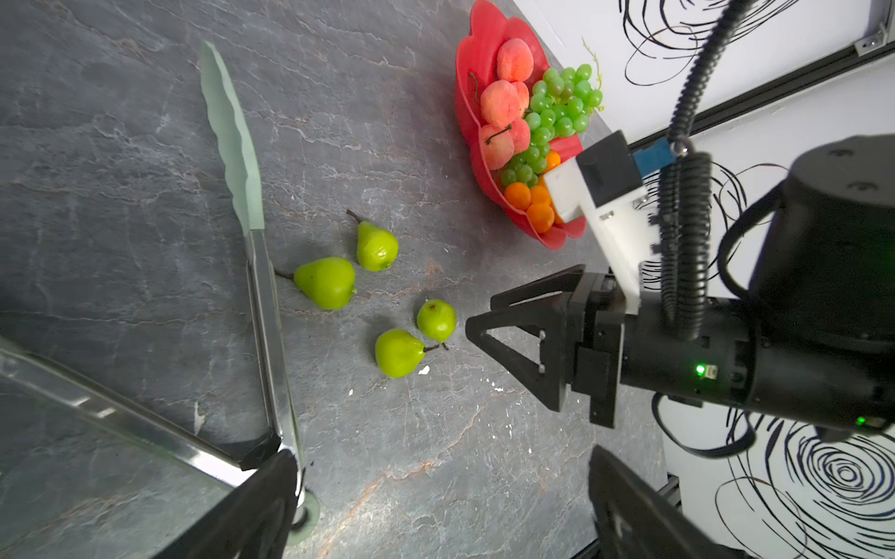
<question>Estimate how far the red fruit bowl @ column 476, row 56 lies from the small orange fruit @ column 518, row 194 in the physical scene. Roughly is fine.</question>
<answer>149 millimeters</answer>
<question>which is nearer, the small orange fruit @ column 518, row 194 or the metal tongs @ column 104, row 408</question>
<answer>the metal tongs</answer>
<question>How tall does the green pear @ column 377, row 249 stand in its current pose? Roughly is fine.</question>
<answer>26 millimeters</answer>
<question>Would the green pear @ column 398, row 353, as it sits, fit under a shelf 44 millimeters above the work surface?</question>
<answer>yep</answer>
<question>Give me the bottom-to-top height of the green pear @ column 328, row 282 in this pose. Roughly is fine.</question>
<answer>29 millimeters</answer>
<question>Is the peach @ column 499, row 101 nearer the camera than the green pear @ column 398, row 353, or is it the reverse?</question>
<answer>the green pear</answer>
